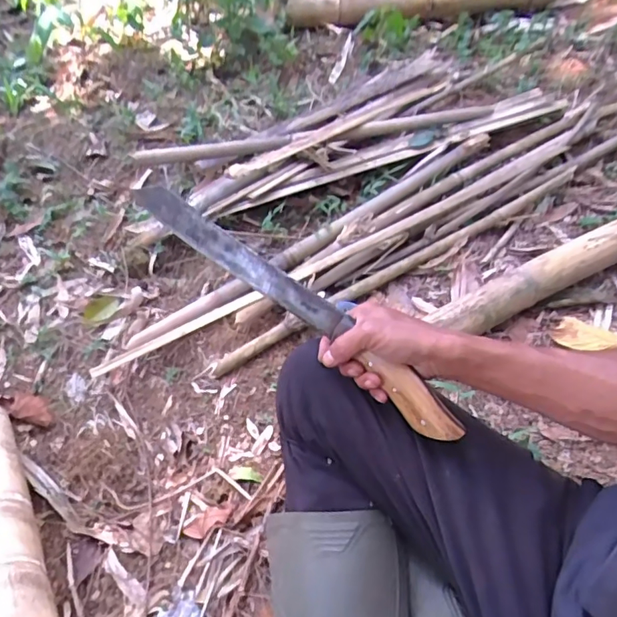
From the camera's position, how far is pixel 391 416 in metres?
0.489

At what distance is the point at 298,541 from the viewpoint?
0.511 m

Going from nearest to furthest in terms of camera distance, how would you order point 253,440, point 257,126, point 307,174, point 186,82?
point 253,440 < point 307,174 < point 257,126 < point 186,82

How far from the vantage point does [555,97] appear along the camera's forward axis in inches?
44.99

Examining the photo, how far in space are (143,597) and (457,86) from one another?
121.8 cm

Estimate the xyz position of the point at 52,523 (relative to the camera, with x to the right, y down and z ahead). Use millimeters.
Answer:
(-358, 300, 709)

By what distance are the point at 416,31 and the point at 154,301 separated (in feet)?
4.025

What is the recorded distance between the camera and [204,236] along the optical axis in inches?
22.68

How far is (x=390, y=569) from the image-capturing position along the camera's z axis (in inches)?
19.45

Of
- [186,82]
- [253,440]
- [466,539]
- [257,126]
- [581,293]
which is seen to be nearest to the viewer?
[466,539]

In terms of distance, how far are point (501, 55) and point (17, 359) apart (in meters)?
1.367

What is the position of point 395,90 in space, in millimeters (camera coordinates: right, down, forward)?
(214, -537, 1261)

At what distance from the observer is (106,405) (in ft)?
2.684

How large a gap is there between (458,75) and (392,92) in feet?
0.575

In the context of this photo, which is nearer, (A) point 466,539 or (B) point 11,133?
(A) point 466,539

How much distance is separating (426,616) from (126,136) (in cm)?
119.5

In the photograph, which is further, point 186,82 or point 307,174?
point 186,82

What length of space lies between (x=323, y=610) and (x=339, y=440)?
0.154m

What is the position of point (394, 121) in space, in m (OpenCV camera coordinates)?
(0.186, -0.407, 1.111)

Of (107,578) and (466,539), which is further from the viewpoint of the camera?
(107,578)

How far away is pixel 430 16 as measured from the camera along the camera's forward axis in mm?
1615

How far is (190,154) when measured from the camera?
109.0 centimetres

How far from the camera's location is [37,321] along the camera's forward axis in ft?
3.145
